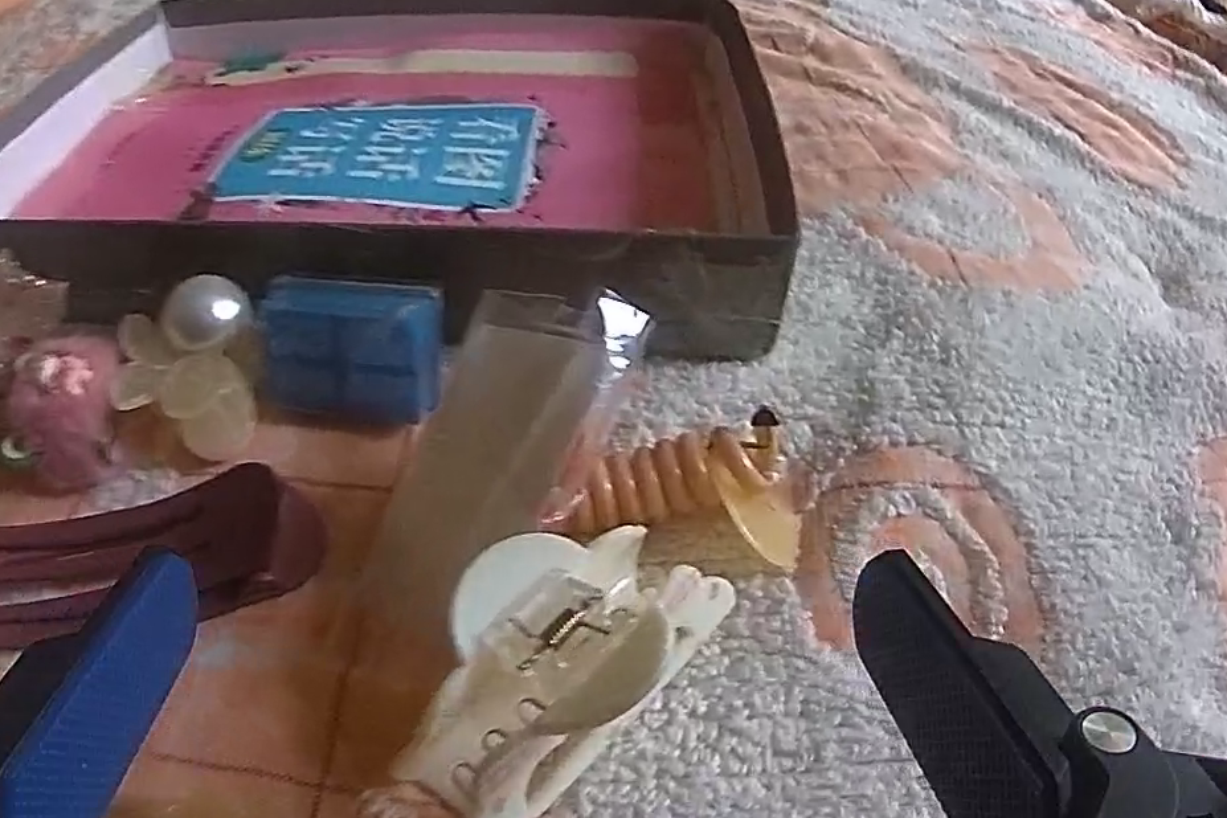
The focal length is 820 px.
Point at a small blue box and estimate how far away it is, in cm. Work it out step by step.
Position in the image: (351, 350)
Edges: (343, 417), (354, 282)
Span in pixels = √((354 - 343)² + (417 - 282)²) = 135 px
Actual span ≈ 3.3 cm
Depth = focal length × actual span / span in pixels = 820 × 3.3 / 135 = 20.0 cm
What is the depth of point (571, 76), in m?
0.363
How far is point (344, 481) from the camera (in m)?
0.190
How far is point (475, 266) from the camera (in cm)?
20.5
